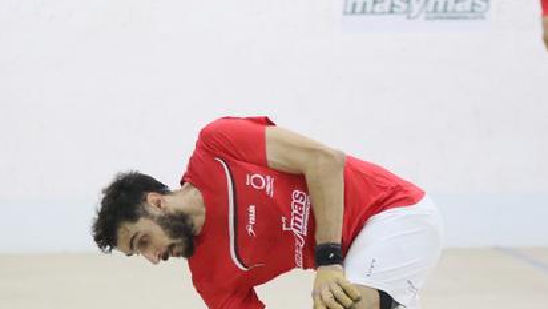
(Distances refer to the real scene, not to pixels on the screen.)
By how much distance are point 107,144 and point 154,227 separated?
11553mm

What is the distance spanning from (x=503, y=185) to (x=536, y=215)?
10.2 inches

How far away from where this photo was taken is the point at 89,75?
64.0 feet

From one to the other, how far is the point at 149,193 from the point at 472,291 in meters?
8.80

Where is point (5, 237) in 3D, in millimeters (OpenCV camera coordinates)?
(-1492, 463, 19486)

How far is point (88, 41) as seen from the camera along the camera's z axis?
19455 millimetres

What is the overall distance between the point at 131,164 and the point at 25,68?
2.76ft

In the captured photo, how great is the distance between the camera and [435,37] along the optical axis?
65.4 ft

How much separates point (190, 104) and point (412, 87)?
1.30 metres

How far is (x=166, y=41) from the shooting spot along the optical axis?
19547 mm

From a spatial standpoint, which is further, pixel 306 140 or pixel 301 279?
pixel 301 279

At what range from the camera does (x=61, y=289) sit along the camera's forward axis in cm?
1684

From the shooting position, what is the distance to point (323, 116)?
19.8 metres

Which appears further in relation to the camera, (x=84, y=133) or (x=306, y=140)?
(x=84, y=133)

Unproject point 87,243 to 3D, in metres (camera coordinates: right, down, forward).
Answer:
(-1.05, 0.50, 19.69)

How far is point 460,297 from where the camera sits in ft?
53.9

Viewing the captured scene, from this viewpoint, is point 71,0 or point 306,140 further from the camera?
point 71,0

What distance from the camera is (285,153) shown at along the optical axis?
837 cm

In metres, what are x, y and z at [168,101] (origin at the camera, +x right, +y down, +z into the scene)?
(-0.59, -0.29, 19.62)

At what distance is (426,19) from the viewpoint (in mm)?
19872

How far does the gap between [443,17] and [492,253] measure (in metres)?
1.37
